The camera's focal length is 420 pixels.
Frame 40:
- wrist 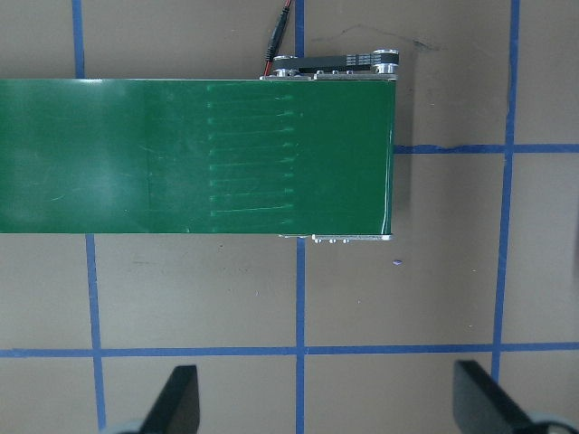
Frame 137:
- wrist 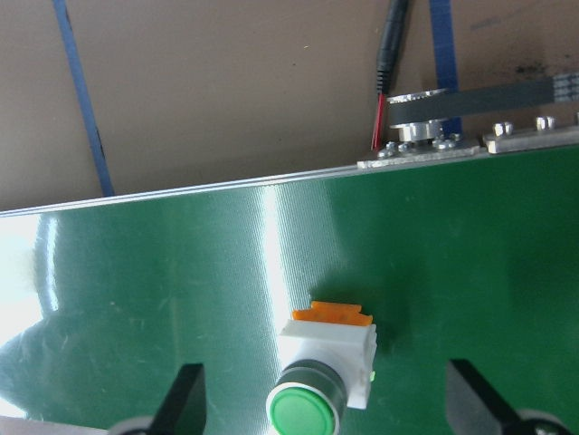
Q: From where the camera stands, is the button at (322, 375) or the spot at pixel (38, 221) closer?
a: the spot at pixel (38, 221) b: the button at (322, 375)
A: b
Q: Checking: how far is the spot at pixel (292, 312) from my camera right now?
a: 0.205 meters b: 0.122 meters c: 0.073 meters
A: a
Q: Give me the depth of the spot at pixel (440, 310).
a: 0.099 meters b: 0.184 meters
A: b
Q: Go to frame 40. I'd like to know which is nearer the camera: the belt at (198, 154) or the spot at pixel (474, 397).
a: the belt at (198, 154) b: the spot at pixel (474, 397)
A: b
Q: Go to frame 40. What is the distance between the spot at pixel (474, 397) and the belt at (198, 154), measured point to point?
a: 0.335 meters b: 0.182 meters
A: a
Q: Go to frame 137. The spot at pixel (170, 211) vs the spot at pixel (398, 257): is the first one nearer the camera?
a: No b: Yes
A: a
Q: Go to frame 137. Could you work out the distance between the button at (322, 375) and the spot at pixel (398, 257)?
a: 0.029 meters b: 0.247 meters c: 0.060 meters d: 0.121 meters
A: c
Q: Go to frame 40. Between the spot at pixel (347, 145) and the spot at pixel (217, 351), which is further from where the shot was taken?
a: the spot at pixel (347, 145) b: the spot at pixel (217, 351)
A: b
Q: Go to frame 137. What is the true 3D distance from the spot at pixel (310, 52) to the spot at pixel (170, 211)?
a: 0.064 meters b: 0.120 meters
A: b
